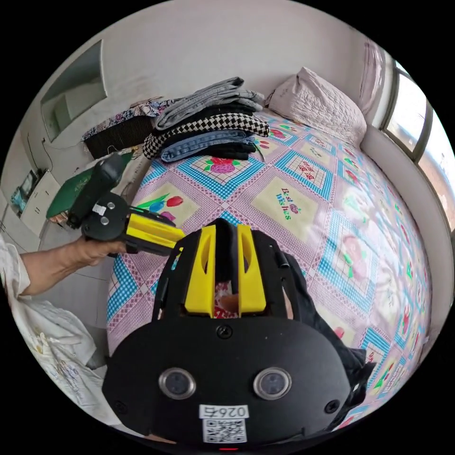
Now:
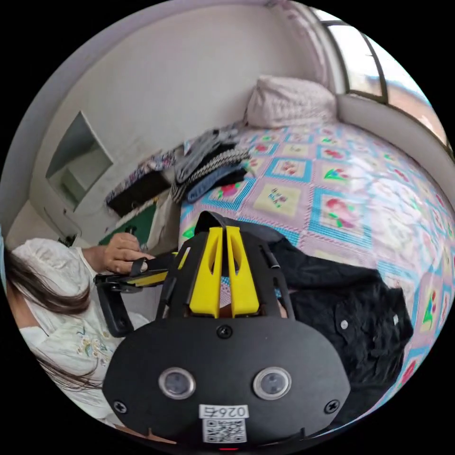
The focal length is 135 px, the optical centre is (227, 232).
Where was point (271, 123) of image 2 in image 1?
[295, 116]
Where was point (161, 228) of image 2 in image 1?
[127, 184]
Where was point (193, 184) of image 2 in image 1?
[176, 138]
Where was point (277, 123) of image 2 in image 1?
[300, 119]
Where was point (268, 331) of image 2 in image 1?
on the gripper
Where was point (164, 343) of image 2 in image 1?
on the gripper
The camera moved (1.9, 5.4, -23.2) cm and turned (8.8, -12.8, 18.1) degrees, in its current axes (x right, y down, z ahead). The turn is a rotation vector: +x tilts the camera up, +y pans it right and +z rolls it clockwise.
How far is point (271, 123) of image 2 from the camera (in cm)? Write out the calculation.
Match in image 1: (295, 116)
Lens distortion: too large to triangulate
Estimated depth ≈ 114.3 cm
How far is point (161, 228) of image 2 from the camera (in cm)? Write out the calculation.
Match in image 1: (127, 184)
Lens distortion: too large to triangulate
Estimated depth ≈ 149.4 cm
